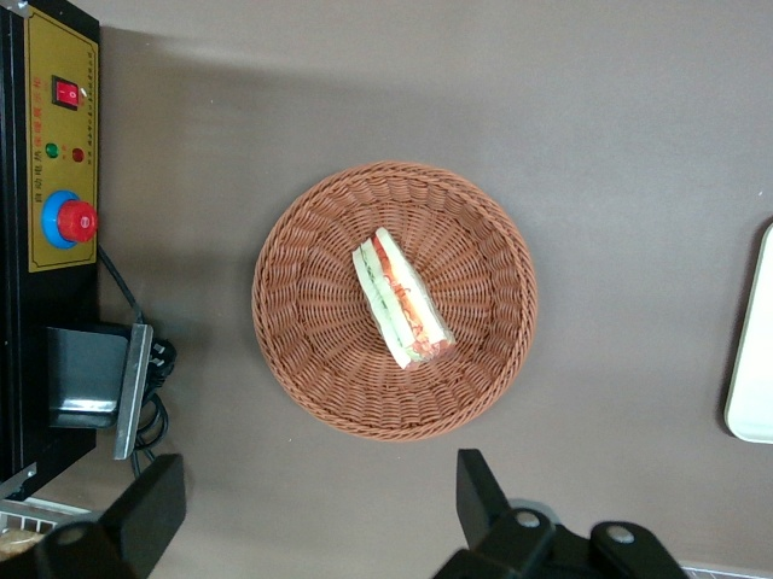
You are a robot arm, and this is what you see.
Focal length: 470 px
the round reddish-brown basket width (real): 292 mm
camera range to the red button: 475 mm
